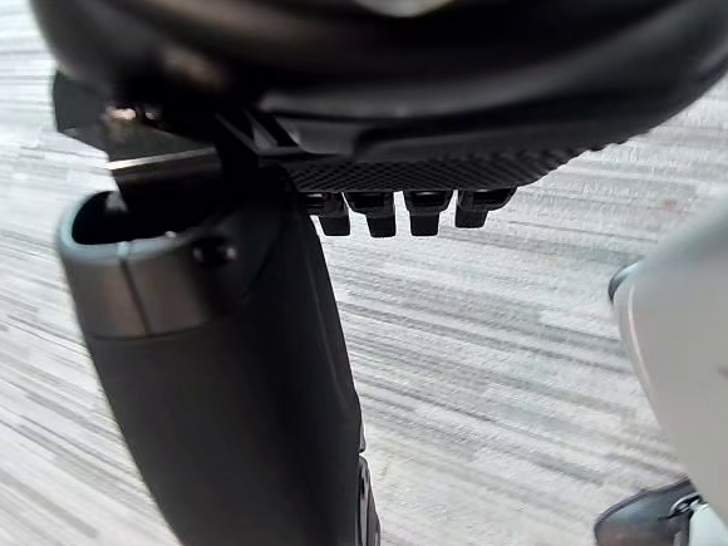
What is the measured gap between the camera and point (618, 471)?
18.96 inches

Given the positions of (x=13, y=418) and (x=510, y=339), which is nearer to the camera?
(x=510, y=339)

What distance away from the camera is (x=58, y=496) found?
0.838m

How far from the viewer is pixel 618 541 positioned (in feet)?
1.540

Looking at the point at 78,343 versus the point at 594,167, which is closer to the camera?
the point at 594,167

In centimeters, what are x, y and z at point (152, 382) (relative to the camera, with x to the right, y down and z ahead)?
(-2.5, 1.3, 4.5)

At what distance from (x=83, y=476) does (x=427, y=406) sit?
0.772 meters

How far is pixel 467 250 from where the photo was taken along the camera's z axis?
0.583 meters

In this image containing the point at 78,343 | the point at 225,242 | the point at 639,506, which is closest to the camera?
the point at 225,242

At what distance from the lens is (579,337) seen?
515 millimetres

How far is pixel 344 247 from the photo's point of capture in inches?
25.87

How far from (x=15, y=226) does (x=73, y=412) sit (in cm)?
48.7

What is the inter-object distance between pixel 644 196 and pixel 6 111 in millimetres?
1453

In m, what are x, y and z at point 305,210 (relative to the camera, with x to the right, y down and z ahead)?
(-0.010, -0.011, 0.068)

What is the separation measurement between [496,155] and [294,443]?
0.182 feet

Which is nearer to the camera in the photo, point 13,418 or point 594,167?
point 594,167

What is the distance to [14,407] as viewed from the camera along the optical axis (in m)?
0.907

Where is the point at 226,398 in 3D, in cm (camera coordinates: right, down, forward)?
(-1.8, 1.6, 5.0)

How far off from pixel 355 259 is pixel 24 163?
0.921 meters

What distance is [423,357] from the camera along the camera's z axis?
0.588 metres

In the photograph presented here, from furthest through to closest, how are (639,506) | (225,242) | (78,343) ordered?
1. (78,343)
2. (639,506)
3. (225,242)

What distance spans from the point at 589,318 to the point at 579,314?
0.045ft

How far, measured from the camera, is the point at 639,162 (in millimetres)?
516
